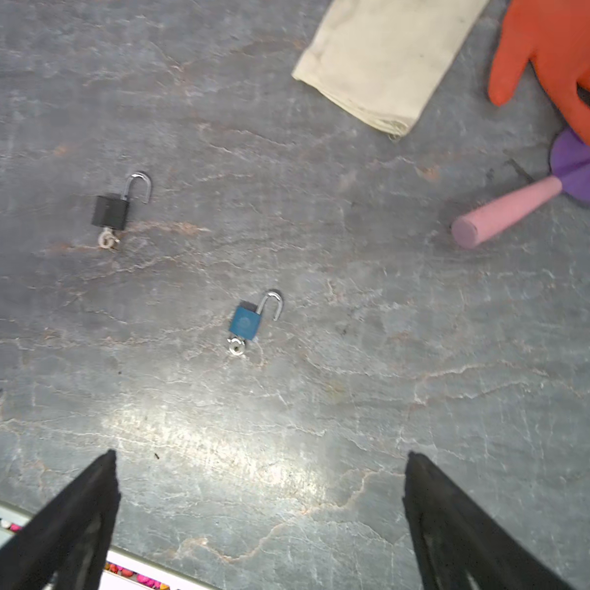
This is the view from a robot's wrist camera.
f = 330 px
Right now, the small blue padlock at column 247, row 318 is 8.5 inches from the gripper tips.
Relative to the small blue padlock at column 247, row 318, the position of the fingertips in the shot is lower.
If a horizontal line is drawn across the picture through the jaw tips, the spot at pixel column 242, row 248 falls above it.
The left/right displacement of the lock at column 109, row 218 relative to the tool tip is 5.9 inches left.
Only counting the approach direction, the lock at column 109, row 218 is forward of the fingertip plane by 10.6 inches.
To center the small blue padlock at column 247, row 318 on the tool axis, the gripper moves 0.4 inches left and 3.1 inches down.
